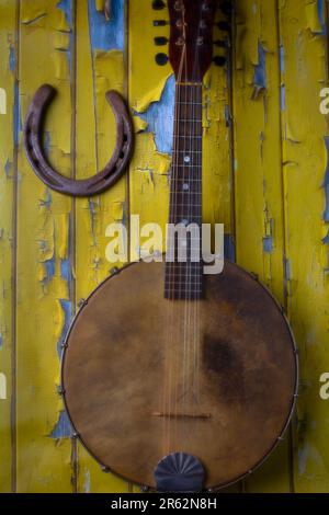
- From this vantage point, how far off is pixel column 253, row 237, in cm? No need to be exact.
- 93 cm
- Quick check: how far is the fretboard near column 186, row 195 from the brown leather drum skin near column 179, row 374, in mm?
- 189 mm
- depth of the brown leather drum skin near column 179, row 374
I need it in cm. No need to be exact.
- 84 cm
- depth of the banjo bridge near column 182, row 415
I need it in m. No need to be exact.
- 0.84 m
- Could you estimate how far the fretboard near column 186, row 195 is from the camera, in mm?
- 854 mm
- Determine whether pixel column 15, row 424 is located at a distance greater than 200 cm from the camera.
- nope
